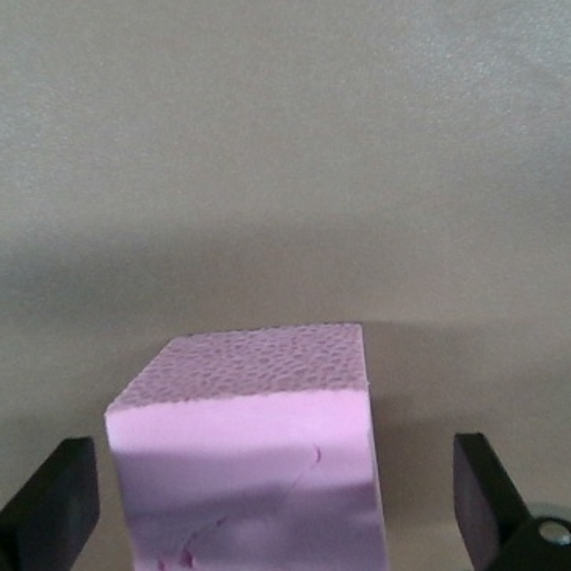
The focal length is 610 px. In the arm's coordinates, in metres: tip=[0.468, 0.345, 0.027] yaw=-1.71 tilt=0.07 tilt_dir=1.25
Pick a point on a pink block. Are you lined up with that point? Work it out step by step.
Pink block: at (242, 432)
Going straight down, the gripper lands at: (277, 443)
Error right in the image ≈ -0.003 m
Error up in the image ≈ 0.018 m
Image right, in the arm's axes = (cos(yaw), sin(yaw)) = (cos(-1.71), sin(-1.71)) = (-0.139, -0.990)
Image up, in the arm's axes = (-sin(yaw), cos(yaw)) = (0.990, -0.139)
Move = error right × image right + error up × image up = -0.003 × (-0.139, -0.990) + 0.018 × (0.990, -0.139) = (0.018, 0.000) m
Goal = tip + move = (0.468, 0.345) + (0.018, 0.000) = (0.486, 0.345) m
Distance to move = √(0.018² + 0.000²) = 0.018 m
Lined up (within 0.02 m)? 0.018 < 0.02, so yes
